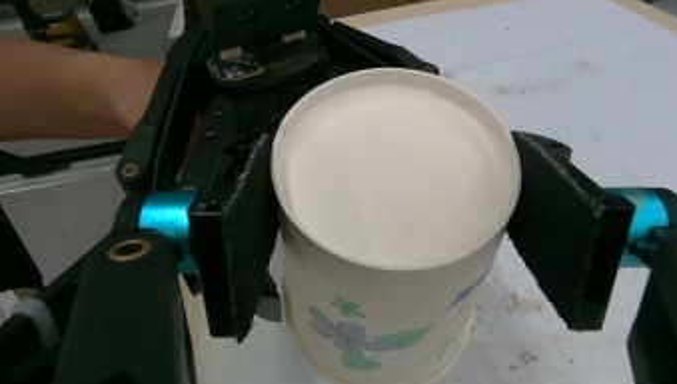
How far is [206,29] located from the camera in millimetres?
166

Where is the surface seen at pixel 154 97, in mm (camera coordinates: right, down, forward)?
(-68, -35, 163)

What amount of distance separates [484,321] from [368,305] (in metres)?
0.166

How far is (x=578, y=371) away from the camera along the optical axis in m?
0.209

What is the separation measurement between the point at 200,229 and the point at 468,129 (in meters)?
0.061

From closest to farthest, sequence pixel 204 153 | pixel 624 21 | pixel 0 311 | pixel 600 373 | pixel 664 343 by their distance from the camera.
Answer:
pixel 664 343
pixel 204 153
pixel 600 373
pixel 0 311
pixel 624 21

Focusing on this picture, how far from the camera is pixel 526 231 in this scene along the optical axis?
3.73 inches

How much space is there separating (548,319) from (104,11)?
2.789 metres

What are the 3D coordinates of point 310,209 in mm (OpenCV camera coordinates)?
(-6, 3, 90)

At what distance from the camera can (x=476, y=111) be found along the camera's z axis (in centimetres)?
9.7

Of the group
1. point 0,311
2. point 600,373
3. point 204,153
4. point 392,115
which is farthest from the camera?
point 0,311

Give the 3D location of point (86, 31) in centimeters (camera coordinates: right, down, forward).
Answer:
(-138.2, -88.5, 242.3)

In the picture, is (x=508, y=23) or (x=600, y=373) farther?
(x=508, y=23)

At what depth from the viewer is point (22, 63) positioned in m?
0.264

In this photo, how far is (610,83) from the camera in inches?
15.28

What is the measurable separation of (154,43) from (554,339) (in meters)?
2.510

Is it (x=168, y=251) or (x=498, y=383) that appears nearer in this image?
(x=168, y=251)

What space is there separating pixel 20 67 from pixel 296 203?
0.857 feet

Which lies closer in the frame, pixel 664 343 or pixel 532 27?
pixel 664 343

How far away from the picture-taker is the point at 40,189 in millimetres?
1432

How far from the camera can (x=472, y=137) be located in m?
0.096

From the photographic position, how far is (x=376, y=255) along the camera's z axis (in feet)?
0.275

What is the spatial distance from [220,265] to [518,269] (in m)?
0.222
